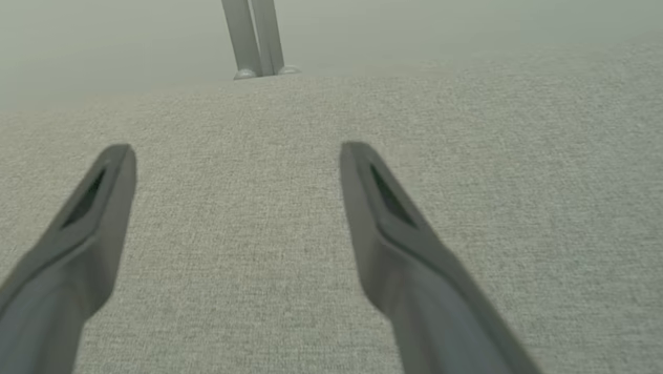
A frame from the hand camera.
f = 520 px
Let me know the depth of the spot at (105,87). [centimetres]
80 cm
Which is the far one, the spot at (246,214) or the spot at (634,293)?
the spot at (246,214)
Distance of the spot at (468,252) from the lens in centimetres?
27 cm
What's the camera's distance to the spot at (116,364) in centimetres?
23 cm
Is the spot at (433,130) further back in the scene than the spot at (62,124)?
no
